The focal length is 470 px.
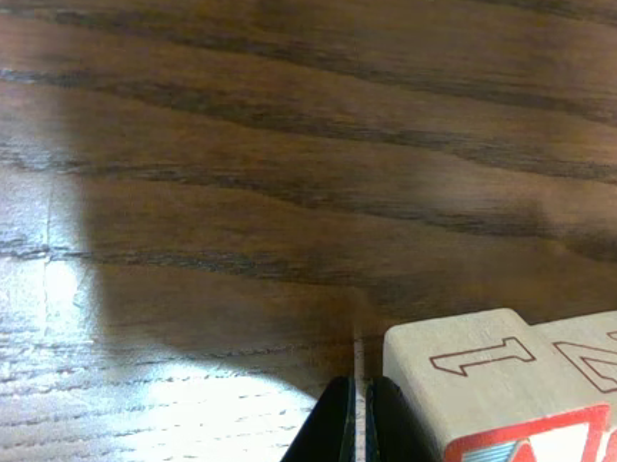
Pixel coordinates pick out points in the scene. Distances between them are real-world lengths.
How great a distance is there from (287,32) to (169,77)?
0.018m

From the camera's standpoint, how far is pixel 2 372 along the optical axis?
83 mm

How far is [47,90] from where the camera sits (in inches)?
2.67

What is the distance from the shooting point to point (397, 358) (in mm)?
85

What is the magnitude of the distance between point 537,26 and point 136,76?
6.4 centimetres

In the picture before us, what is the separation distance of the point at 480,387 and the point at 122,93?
0.072 metres

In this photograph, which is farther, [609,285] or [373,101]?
[609,285]

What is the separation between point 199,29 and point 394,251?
0.049 metres

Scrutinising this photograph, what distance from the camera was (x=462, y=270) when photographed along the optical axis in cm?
9.1

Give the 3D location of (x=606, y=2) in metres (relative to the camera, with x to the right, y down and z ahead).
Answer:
(0.051, -0.039, 0.074)

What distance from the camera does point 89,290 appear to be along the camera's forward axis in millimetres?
80

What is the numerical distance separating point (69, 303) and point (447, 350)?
6.6 cm

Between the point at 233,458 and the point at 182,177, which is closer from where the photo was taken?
the point at 182,177

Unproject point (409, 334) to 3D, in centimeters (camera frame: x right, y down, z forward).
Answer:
(2.0, 2.0, 8.9)

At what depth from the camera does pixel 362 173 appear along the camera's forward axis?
8.0 cm

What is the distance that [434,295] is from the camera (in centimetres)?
9.2

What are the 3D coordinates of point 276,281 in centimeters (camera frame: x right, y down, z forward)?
(-0.6, 0.9, 8.5)

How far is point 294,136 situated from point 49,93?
0.035 meters

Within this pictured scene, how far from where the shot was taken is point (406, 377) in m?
0.081

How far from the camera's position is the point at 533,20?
7.4 centimetres

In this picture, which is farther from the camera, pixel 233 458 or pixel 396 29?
pixel 233 458
